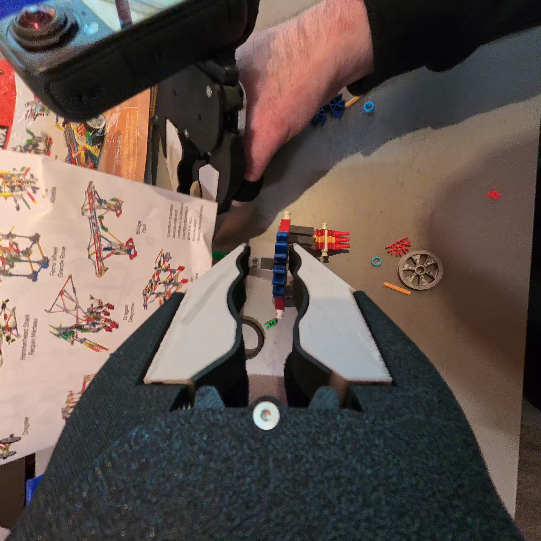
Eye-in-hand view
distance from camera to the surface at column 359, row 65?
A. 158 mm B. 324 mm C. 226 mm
A
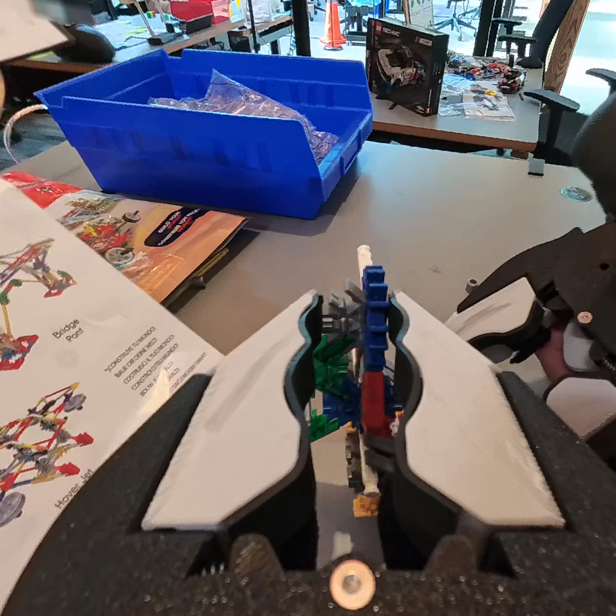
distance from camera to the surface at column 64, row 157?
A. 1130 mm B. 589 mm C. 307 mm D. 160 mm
B
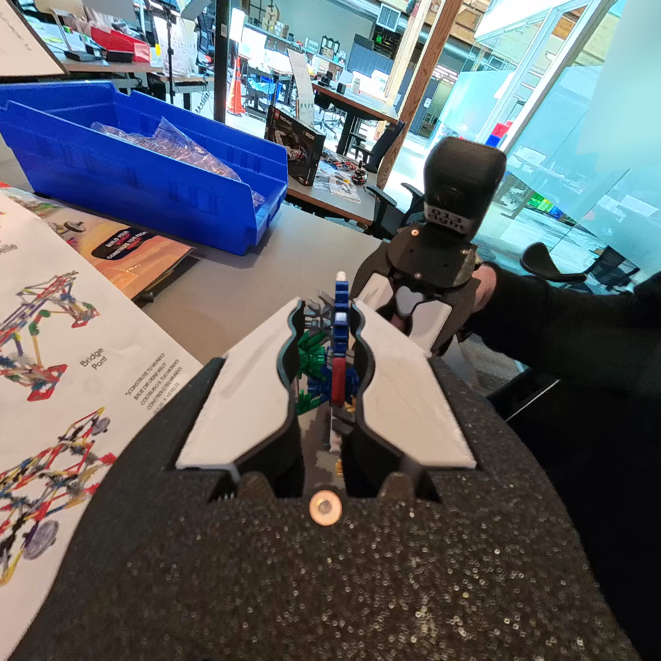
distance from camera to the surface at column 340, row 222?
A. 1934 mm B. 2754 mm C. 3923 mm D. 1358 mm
A
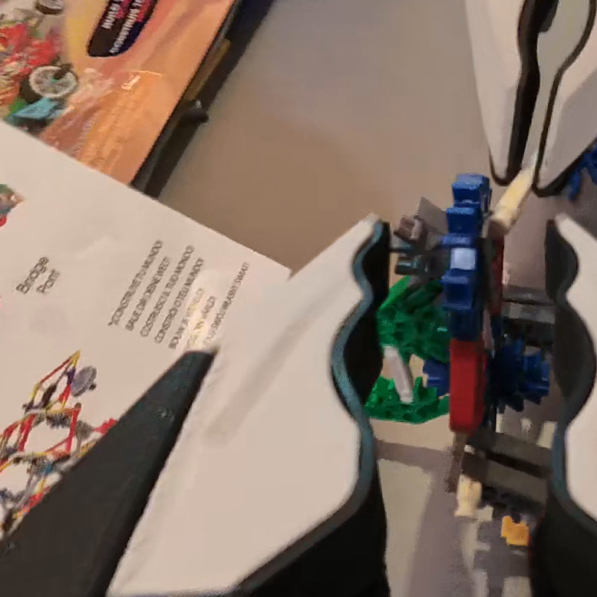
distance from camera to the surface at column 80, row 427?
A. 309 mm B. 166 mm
B
